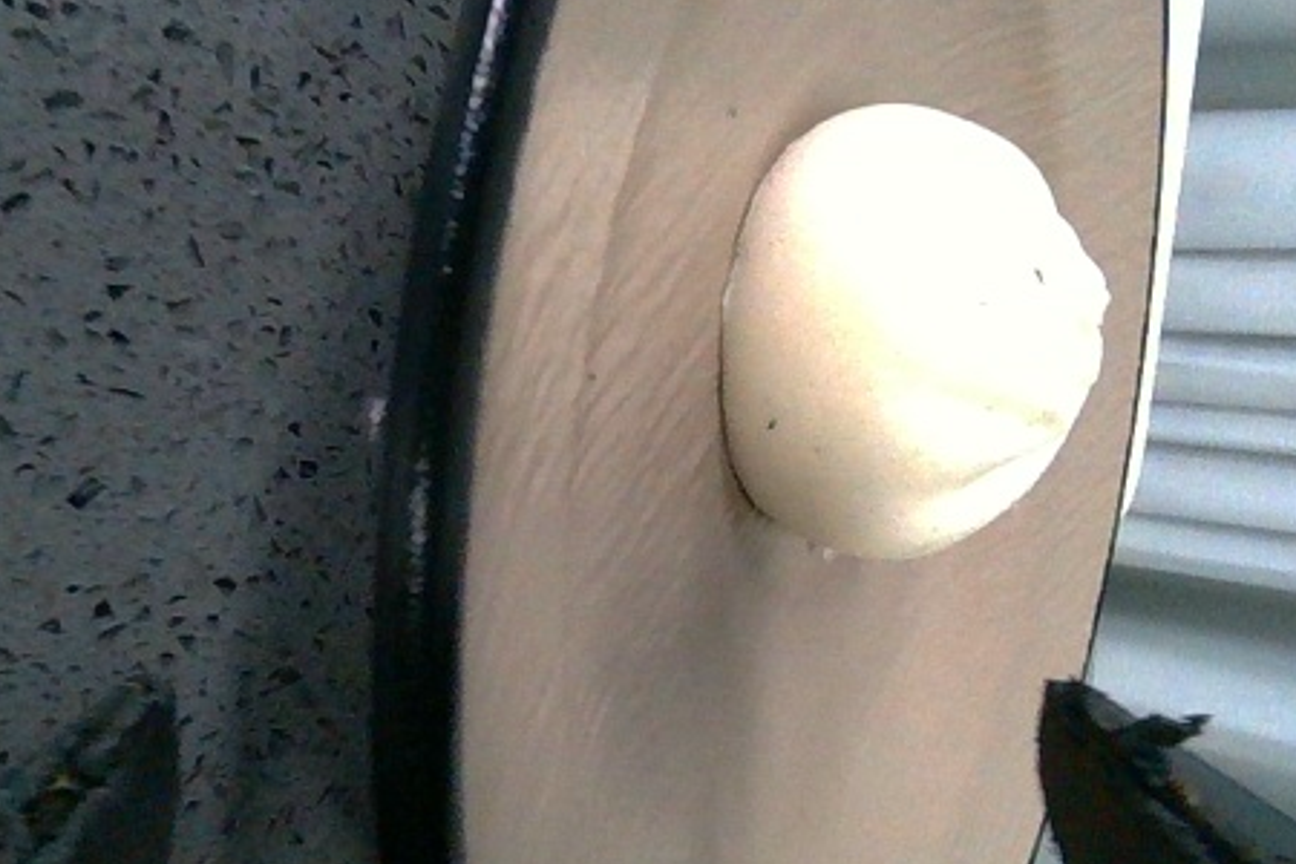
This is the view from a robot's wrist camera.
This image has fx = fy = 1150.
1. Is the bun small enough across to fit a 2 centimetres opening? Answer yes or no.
no
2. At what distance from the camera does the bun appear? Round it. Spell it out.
thirteen centimetres
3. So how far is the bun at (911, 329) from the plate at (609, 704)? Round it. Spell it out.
five centimetres
